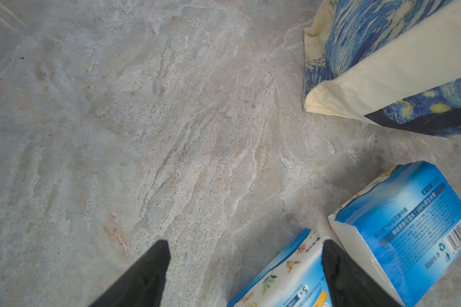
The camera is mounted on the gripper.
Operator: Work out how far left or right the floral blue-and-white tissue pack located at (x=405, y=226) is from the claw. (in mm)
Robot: Right 175 mm.
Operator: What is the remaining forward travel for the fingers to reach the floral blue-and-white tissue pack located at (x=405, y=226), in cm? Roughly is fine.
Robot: 8 cm.
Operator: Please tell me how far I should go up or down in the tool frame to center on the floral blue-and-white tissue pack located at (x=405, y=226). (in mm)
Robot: Down 87 mm.
